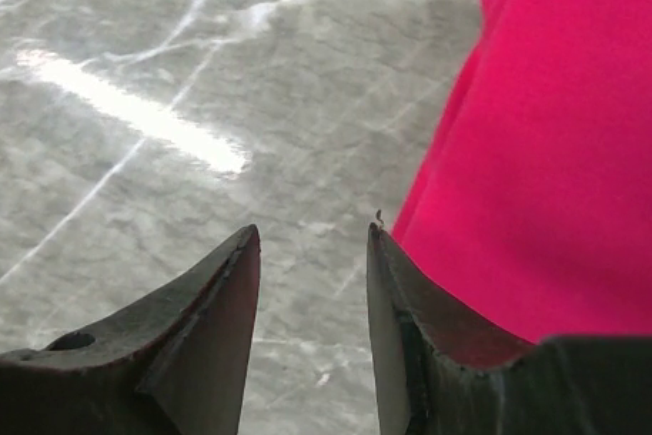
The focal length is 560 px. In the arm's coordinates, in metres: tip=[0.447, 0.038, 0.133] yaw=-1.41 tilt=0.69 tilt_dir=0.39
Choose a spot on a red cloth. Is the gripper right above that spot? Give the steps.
Red cloth: at (594, 194)
Going straight down, the gripper lands at: (370, 159)
Offset right in the picture ~ 0.086 m
Offset up in the picture ~ 0.000 m
Picture right, in the arm's axes = (cos(yaw), sin(yaw)) = (cos(-1.41), sin(-1.41)) = (0.160, -0.987)
Picture up, in the arm's axes = (-sin(yaw), cos(yaw)) = (0.987, 0.160)
Move = offset right * picture right + offset up * picture up = 0.086 * (0.160, -0.987) + 0.000 * (0.987, 0.160) = (0.014, -0.085) m
Target = tip + move = (0.447, 0.038) + (0.014, -0.085) = (0.461, -0.047) m
Distance to move = sqrt(0.014**2 + (-0.085)**2) = 0.086 m
Lined up (within 0.02 m)? 0.086 >= 0.02, so no
